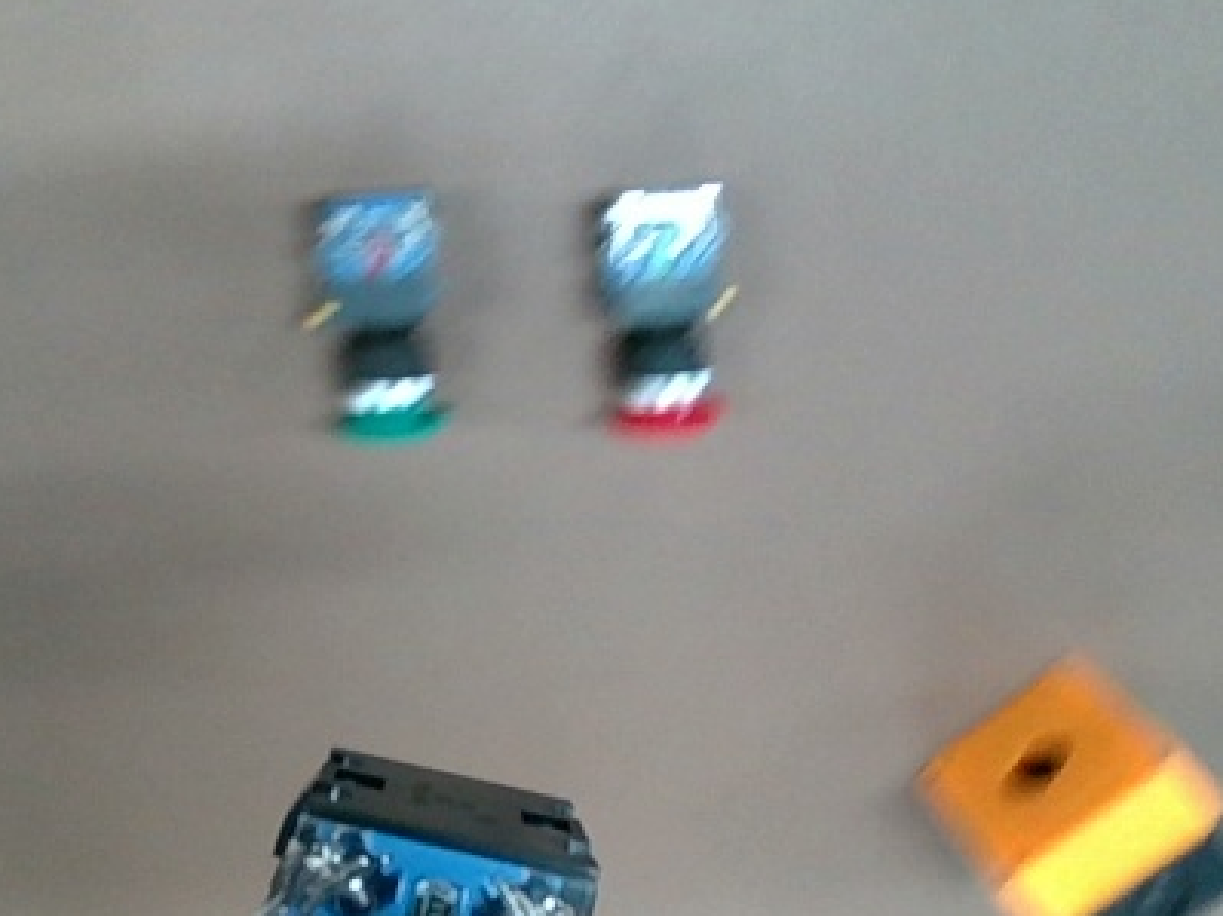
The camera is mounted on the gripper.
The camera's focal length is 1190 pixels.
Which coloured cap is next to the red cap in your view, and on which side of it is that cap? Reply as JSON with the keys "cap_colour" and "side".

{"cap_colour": "green", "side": "left"}

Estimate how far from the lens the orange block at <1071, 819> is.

From the look of it, the orange block at <1071, 819> is 0.409 m from the camera.

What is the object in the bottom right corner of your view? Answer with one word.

Block

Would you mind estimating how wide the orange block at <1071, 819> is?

The orange block at <1071, 819> is approximately 0.080 m in width.

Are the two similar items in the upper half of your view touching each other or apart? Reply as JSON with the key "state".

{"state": "apart"}

